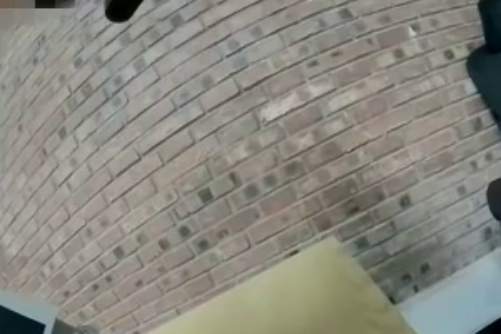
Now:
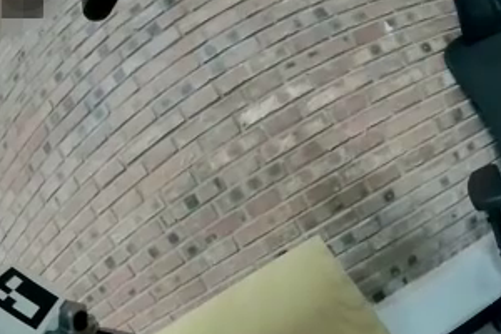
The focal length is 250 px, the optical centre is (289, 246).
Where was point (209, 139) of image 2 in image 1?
[227, 133]
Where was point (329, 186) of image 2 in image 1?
[346, 188]
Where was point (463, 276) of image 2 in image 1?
[475, 287]
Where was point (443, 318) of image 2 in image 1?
[451, 328]
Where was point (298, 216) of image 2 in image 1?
[312, 216]
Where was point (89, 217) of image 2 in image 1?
[100, 205]
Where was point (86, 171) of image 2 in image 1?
[100, 158]
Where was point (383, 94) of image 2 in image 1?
[404, 98]
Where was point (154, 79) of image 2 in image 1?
[175, 70]
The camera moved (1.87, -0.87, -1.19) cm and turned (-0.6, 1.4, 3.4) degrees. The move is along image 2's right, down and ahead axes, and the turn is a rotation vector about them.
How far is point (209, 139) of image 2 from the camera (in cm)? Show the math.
Match in image 1: (227, 133)
Lens distortion: too large to triangulate
Depth by eye ≈ 69.0 cm
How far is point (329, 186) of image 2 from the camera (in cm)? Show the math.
Match in image 1: (346, 188)
Lens distortion: small
With the camera's turn undone = (346, 188) rotated by (0.6, -1.4, -3.4) degrees = (336, 182)
Disparity in x = 336 − 329 = 7 px, too small to triangulate
Depth by eye ≈ 74.5 cm
